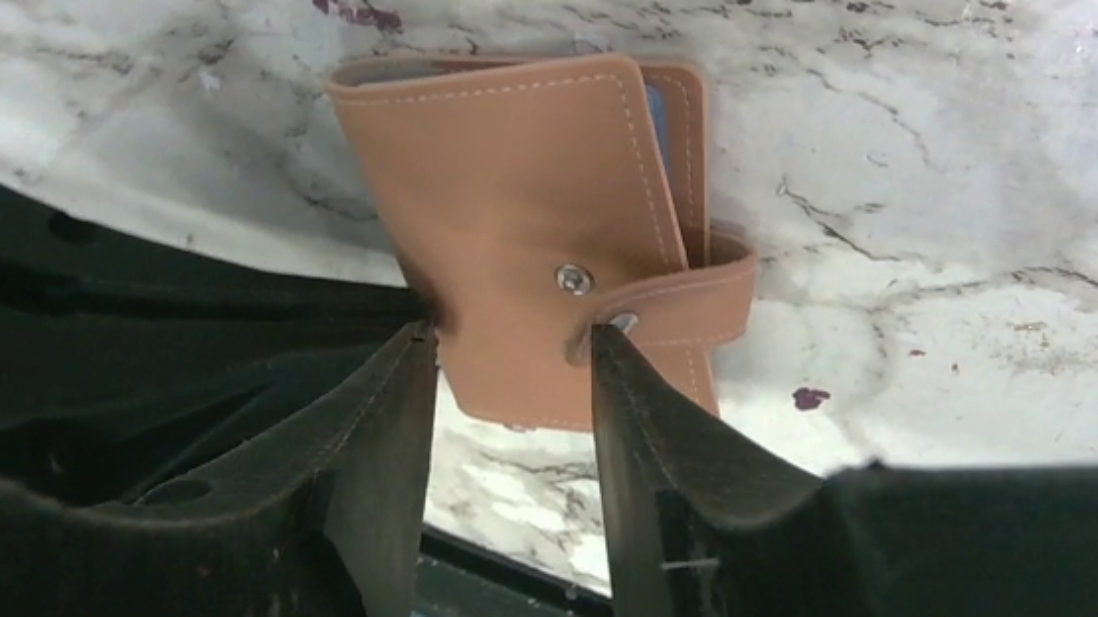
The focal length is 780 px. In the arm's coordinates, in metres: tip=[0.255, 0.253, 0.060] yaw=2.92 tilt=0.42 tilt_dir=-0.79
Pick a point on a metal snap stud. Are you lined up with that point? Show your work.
Metal snap stud: at (572, 279)
Going straight down, the gripper lands at: (558, 260)
Offset right in the image ≈ 0.003 m
Offset up in the image ≈ -0.005 m
Image right, in the arm's axes = (cos(yaw), sin(yaw)) = (cos(2.92), sin(2.92)) = (-0.976, 0.220)
Image up, in the arm's axes = (-sin(yaw), cos(yaw)) = (-0.220, -0.976)
Move = offset right × image right + offset up × image up = 0.003 × (-0.976, 0.220) + (-0.005) × (-0.220, -0.976) = (-0.002, 0.006) m
New position = tip + move = (0.255, 0.253) + (-0.002, 0.006) = (0.253, 0.259) m
Length of the move = √((-0.002)² + 0.006²) = 0.006 m
Lined up (within 0.02 m)? 0.006 < 0.02, so yes
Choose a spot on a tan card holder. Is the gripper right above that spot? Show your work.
Tan card holder: at (539, 216)
Going straight down, the gripper lands at: (558, 260)
Offset right in the image ≈ -0.003 m
Offset up in the image ≈ 0.011 m
Image right, in the arm's axes = (cos(yaw), sin(yaw)) = (cos(2.92), sin(2.92)) = (-0.976, 0.220)
Image up, in the arm's axes = (-sin(yaw), cos(yaw)) = (-0.220, -0.976)
Move = offset right × image right + offset up × image up = -0.003 × (-0.976, 0.220) + 0.011 × (-0.220, -0.976) = (0.001, -0.011) m
New position = tip + move = (0.255, 0.253) + (0.001, -0.011) = (0.256, 0.242) m
Length of the move = √(0.001² + (-0.011)²) = 0.011 m
Lined up (within 0.02 m)? 0.011 < 0.02, so yes
